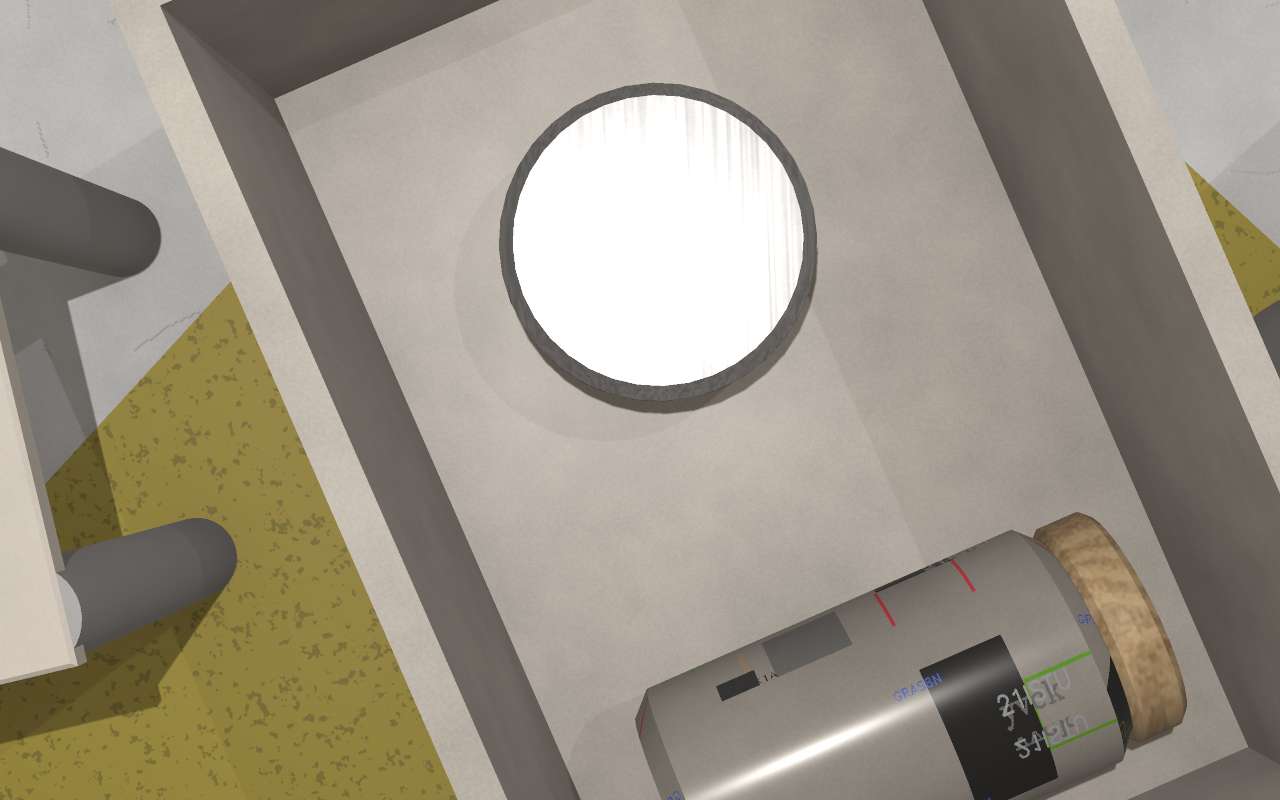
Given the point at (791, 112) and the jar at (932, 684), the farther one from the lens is the point at (791, 112).
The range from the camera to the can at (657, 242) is 456 millimetres.
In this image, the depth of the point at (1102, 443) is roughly 491 millimetres.
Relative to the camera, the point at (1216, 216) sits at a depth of 494 millimetres.
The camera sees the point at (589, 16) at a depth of 491 millimetres.
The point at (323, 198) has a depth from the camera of 491 millimetres.
